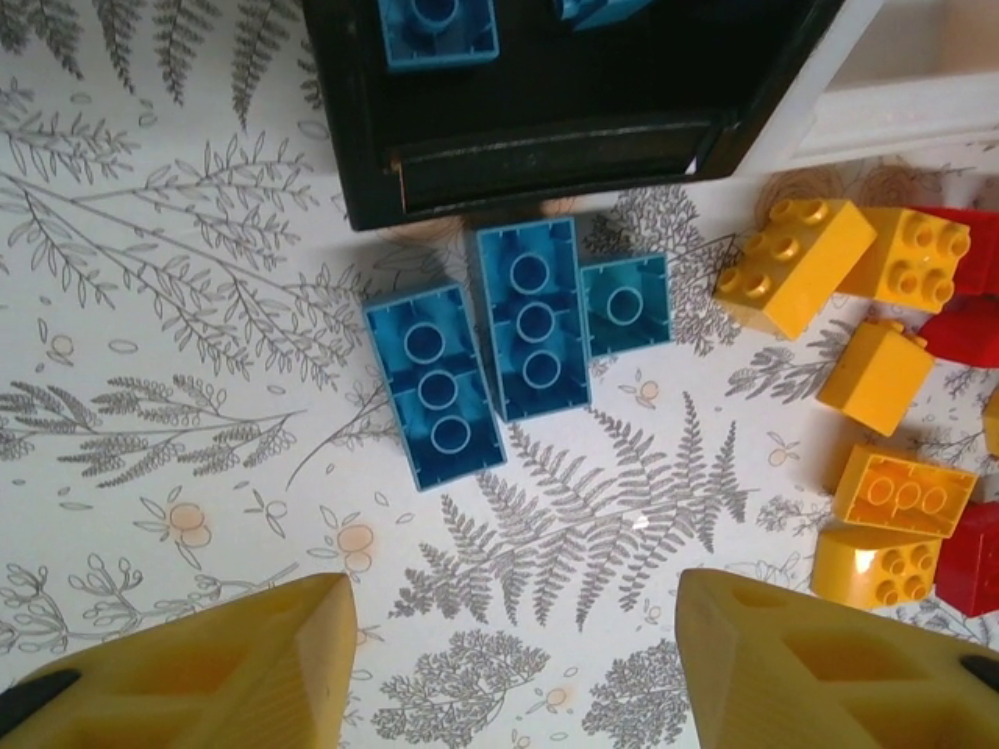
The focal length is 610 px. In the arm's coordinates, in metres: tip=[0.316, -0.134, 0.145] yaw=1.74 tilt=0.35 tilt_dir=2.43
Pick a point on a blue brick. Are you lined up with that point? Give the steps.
Blue brick: pixel (422, 331)
Spot straight below the gripper: (421, 408)
Gap right in the image ≈ 0.001 m
Gap up in the image ≈ 0.025 m
Image right, in the arm's axes = (cos(yaw), sin(yaw)) = (cos(1.74), sin(1.74)) = (-0.168, 0.986)
Image up, in the arm's axes = (-sin(yaw), cos(yaw)) = (-0.986, -0.168)
Move = gap right × image right + gap up × image up = 0.001 × (-0.168, 0.986) + 0.025 × (-0.986, -0.168) = (-0.025, -0.003) m
New position = tip + move = (0.316, -0.134) + (-0.025, -0.003) = (0.291, -0.137) m
Length of the move = √((-0.025)² + (-0.003)²) = 0.025 m
Lined up (within 0.02 m)? 0.025 ≥ 0.02, so no
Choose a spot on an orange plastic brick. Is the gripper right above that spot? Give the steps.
Orange plastic brick: pixel (890, 490)
Spot straight below the gripper: (421, 408)
Gap right in the image ≈ 0.198 m
Gap up in the image ≈ -0.056 m
Image right, in the arm's axes = (cos(yaw), sin(yaw)) = (cos(1.74), sin(1.74)) = (-0.168, 0.986)
Image up, in the arm's axes = (-sin(yaw), cos(yaw)) = (-0.986, -0.168)
Move = gap right × image right + gap up × image up = 0.198 × (-0.168, 0.986) + (-0.056) × (-0.986, -0.168) = (0.022, 0.205) m
New position = tip + move = (0.316, -0.134) + (0.022, 0.205) = (0.338, 0.071) m
Length of the move = √(0.022² + 0.205²) = 0.206 m
Lined up (within 0.02 m)? 0.206 ≥ 0.02, so no
